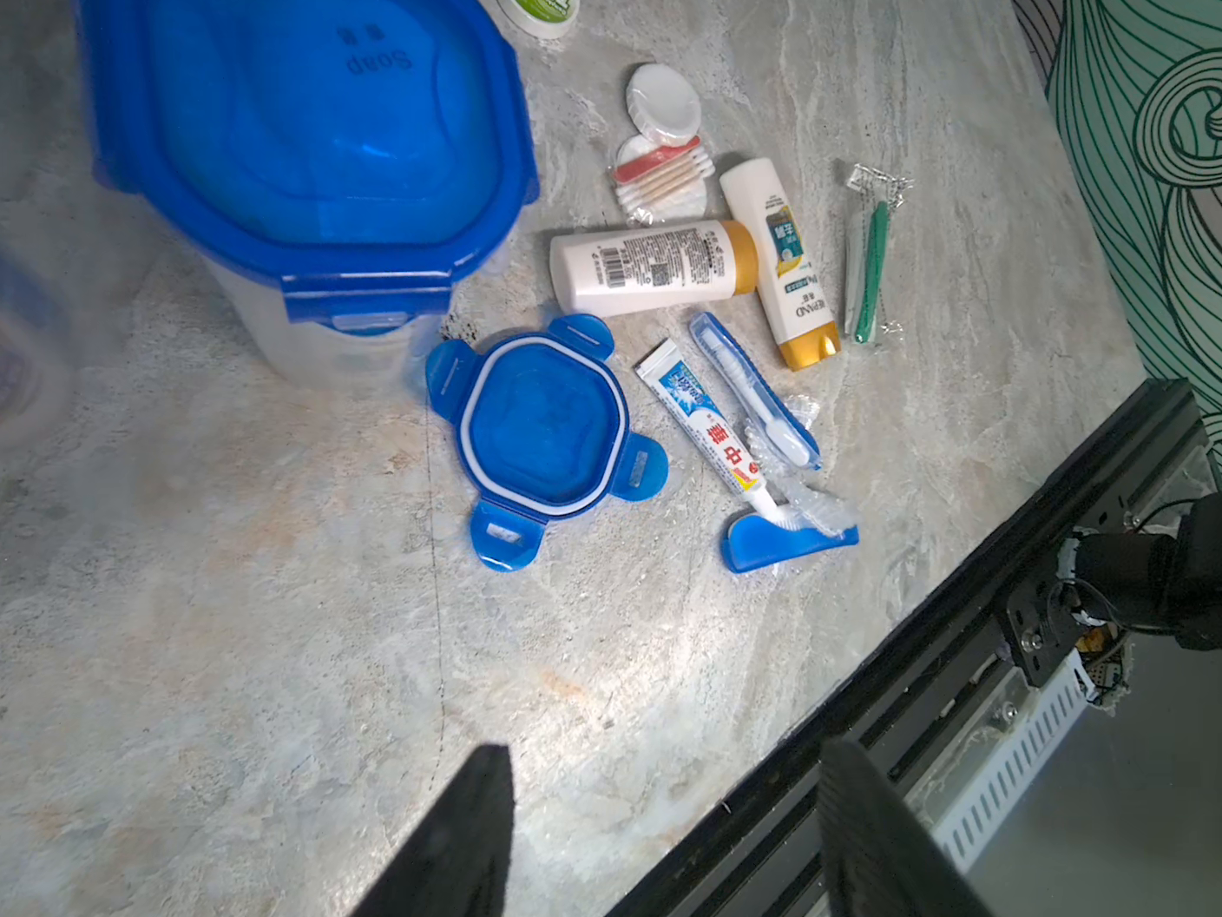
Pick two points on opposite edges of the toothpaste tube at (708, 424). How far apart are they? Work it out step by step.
Physical span ≈ 12.4 cm
Edge pixels: (652, 353), (788, 527)
Span in pixels = √((788 - 652)² + (527 - 353)²) = 221 px
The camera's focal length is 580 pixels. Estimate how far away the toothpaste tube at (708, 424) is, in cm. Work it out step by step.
Distance from the camera = focal length · physical span / span in pixels = 580 · 12.4 / 221 = 32.5 cm
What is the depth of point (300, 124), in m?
0.12
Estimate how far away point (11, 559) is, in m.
0.20
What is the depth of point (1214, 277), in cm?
57.7
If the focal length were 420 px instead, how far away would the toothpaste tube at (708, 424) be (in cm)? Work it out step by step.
Distance from the camera = focal length · physical span / span in pixels = 420 · 12.4 / 221 = 23.6 cm
